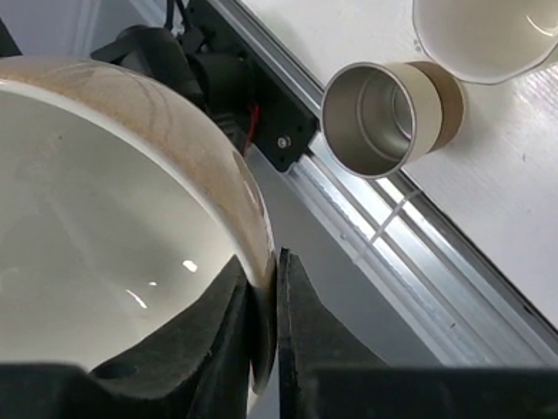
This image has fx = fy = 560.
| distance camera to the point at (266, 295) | 11.0 centimeters |
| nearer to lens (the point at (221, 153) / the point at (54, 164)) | the point at (221, 153) |
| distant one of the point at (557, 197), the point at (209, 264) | the point at (557, 197) |
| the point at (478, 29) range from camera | 31.4 centimeters |
